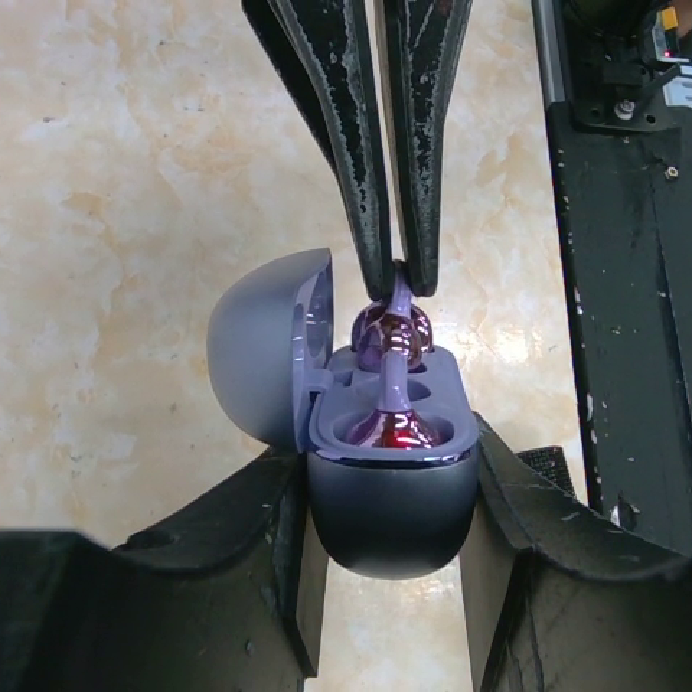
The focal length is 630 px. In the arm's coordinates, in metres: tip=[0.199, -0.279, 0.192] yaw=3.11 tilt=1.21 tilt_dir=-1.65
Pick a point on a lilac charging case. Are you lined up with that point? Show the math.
Lilac charging case: pixel (392, 496)
Where the gripper would land, going straight down: (392, 426)
Error right in the picture ≈ -0.007 m
Error up in the picture ≈ -0.022 m
Picture right, in the arm's axes = (cos(yaw), sin(yaw)) = (cos(3.11), sin(3.11)) = (-1.000, 0.032)
Picture up, in the arm's axes = (-sin(yaw), cos(yaw)) = (-0.032, -1.000)
Move = error right × picture right + error up × picture up = -0.007 × (-1.000, 0.032) + (-0.022) × (-0.032, -1.000) = (0.008, 0.022) m
Goal = tip + move = (0.199, -0.279) + (0.008, 0.022) = (0.207, -0.257) m
Distance to move = √(0.008² + 0.022²) = 0.023 m
Lined up (within 0.02 m)? 0.023 ≥ 0.02, so no
